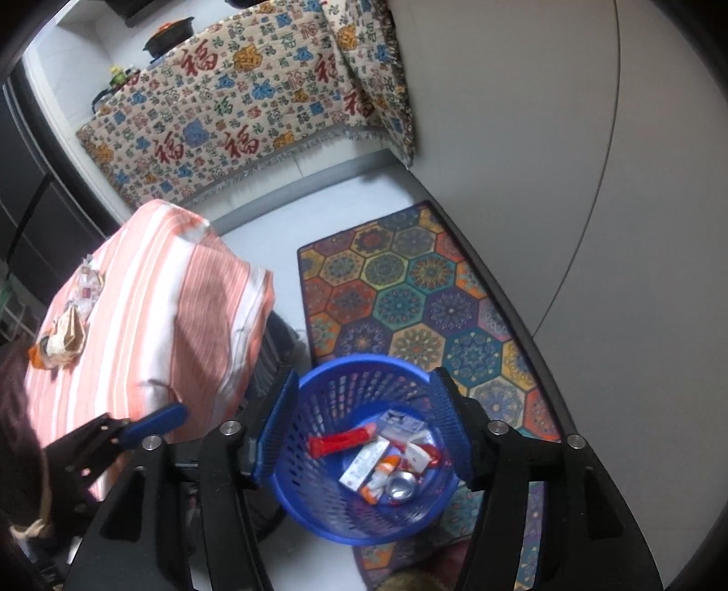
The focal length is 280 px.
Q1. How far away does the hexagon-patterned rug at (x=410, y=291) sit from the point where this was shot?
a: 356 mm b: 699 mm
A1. b

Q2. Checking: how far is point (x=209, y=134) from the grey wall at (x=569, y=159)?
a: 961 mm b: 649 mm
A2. a

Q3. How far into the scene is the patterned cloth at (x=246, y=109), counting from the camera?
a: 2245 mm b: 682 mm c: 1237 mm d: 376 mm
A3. b

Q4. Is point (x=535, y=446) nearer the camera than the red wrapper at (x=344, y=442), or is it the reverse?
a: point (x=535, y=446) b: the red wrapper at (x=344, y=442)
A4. a

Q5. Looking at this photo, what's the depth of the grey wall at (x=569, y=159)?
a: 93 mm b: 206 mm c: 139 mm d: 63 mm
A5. b

